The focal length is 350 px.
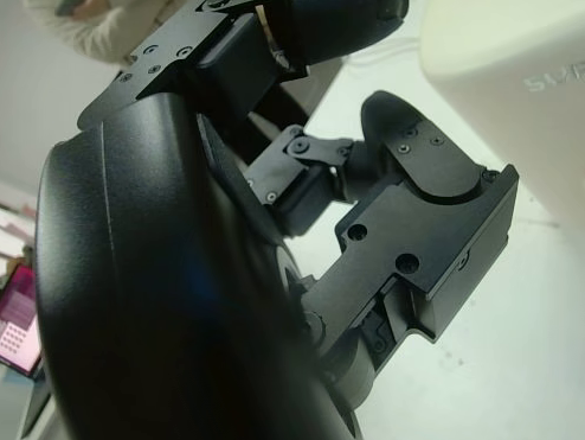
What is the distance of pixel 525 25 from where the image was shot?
110 mm

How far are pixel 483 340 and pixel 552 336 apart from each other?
0.135 feet

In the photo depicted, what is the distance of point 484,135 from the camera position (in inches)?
6.13

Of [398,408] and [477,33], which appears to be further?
[398,408]

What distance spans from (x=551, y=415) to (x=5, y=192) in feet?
10.468

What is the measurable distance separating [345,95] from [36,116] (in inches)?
105.10

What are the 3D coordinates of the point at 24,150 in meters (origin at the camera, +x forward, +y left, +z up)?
(2.457, 1.836, 0.482)

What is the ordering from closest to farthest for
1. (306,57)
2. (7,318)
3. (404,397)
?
(306,57)
(404,397)
(7,318)

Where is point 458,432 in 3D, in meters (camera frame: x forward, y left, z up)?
(0.228, -0.104, -0.132)

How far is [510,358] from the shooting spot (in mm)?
220

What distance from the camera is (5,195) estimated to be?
254.0 cm

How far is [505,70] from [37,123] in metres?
2.981

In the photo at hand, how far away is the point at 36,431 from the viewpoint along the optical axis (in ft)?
3.235

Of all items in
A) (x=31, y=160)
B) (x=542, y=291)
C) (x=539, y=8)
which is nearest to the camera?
(x=539, y=8)

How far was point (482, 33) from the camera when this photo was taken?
12.4 cm

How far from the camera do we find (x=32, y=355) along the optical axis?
1153 mm

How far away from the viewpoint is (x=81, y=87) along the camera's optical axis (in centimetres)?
236.7

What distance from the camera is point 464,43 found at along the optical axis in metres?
0.129

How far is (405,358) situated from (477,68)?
8.76 inches

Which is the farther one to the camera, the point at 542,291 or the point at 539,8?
the point at 542,291

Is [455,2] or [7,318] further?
[7,318]

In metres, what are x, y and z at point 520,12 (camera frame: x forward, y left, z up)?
(0.113, -0.080, 0.073)

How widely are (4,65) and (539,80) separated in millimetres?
3086
